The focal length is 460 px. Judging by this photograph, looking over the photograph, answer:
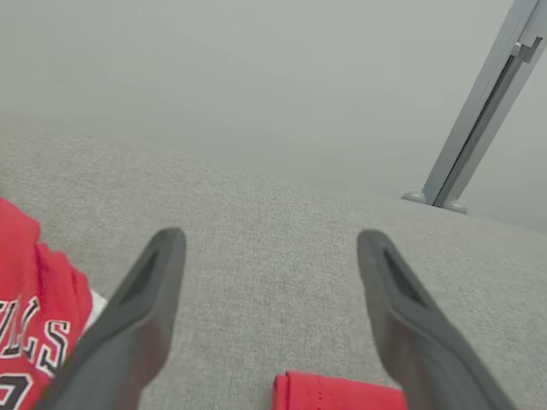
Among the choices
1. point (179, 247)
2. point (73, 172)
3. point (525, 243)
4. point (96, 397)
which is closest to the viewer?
point (96, 397)

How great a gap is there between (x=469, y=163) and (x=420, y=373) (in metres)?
0.681

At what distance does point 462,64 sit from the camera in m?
0.614

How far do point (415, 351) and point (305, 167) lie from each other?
2.076ft

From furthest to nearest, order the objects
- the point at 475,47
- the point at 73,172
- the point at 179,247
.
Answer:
the point at 475,47 → the point at 73,172 → the point at 179,247

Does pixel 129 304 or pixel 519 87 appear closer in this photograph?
pixel 129 304

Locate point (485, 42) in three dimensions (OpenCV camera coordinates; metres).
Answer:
(0.280, -0.215, 0.597)

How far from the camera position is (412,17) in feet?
1.923

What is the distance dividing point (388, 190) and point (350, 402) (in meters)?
0.554

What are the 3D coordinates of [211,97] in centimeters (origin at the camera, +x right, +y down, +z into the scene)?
(-8.7, -15.3, 65.6)

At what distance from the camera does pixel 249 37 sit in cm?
61.1

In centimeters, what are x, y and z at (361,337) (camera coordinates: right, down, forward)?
(4.6, 7.0, 23.6)

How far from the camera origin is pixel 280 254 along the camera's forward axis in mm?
284

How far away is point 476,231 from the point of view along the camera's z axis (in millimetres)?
381

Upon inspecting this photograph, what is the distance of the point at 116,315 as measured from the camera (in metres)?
0.078

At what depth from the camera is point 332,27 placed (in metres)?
0.599

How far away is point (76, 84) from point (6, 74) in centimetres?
10.1

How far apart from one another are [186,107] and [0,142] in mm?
350

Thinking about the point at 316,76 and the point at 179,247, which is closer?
the point at 179,247

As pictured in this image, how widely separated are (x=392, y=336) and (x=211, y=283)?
17.7cm

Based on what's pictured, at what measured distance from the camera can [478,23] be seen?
58.5 cm

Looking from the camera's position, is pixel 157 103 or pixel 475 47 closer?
pixel 475 47

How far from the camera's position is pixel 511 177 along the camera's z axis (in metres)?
0.693
